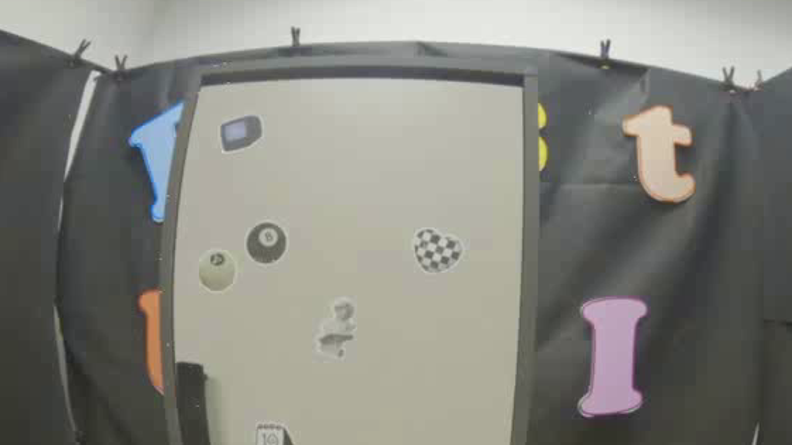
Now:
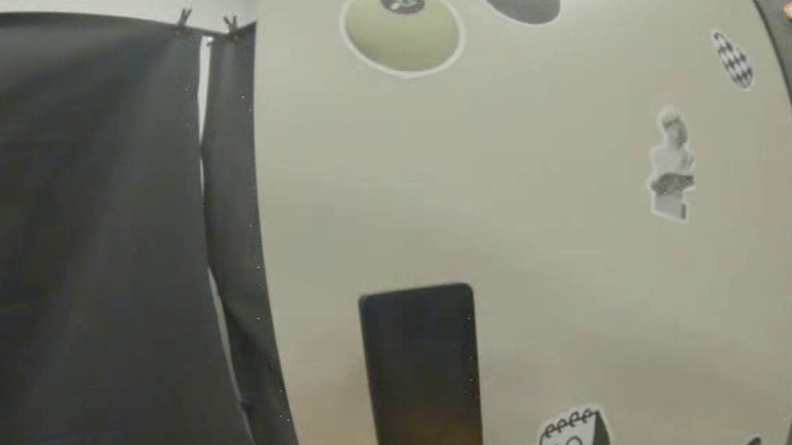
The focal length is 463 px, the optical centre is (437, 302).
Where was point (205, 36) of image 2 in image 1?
[94, 70]
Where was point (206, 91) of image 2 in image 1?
[81, 129]
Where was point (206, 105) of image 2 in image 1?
[77, 144]
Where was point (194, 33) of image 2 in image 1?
[85, 66]
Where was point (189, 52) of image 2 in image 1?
[77, 86]
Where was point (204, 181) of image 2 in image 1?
[61, 221]
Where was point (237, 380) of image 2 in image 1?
[69, 410]
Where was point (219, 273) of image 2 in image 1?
[61, 308]
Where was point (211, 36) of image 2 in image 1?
[99, 71]
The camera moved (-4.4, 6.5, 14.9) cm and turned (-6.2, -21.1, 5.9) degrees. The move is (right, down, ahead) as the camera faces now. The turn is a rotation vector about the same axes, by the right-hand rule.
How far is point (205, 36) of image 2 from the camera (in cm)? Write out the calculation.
Match in image 1: (94, 70)
Lens distortion: too large to triangulate
Depth: about 98.0 cm
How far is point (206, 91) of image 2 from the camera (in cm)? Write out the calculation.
Match in image 1: (81, 129)
Lens distortion: too large to triangulate
Depth: about 101.7 cm
